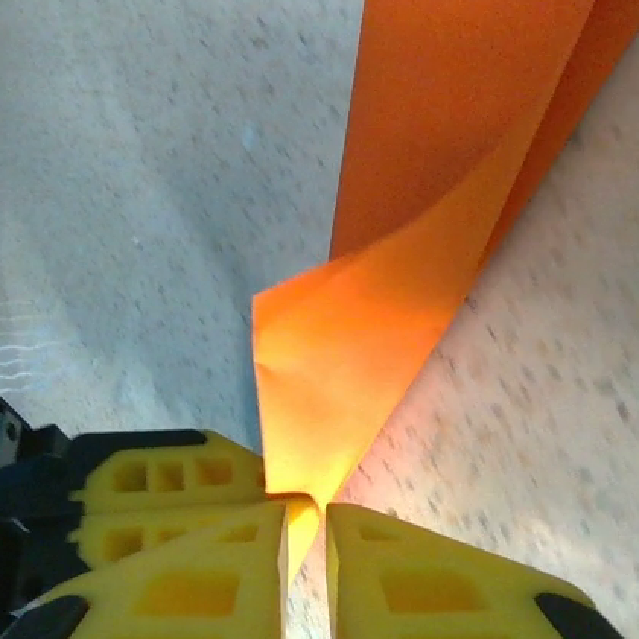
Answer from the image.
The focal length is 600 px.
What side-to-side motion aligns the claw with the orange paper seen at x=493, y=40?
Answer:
Just about 4.2 centimeters to the right.
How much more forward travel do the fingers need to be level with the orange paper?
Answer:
7.6 centimeters.
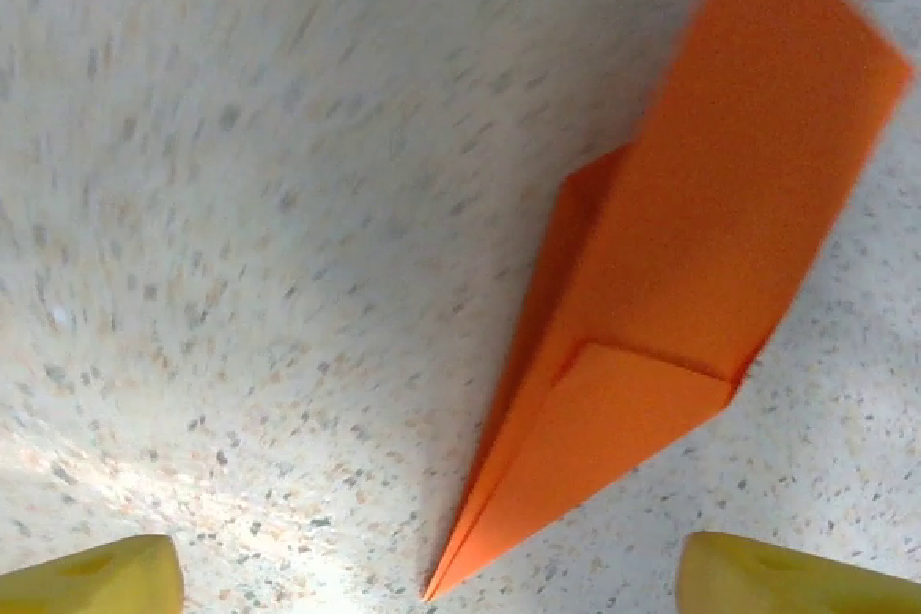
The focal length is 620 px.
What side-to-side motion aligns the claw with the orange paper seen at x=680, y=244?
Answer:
Just about 7.0 centimeters to the right.
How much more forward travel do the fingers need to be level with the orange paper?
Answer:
9.5 centimeters.
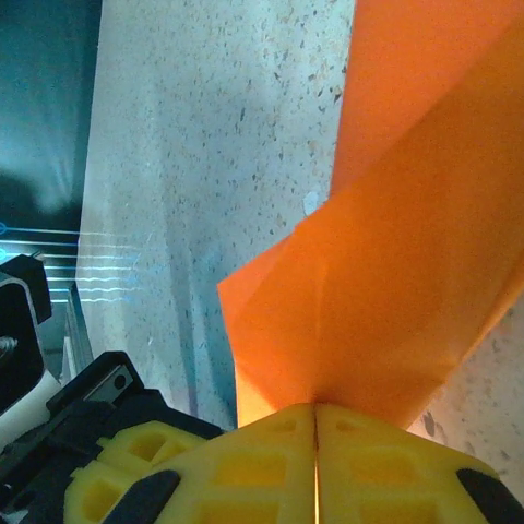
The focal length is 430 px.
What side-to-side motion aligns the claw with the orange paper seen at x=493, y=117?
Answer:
Just about 2.8 centimeters to the right.
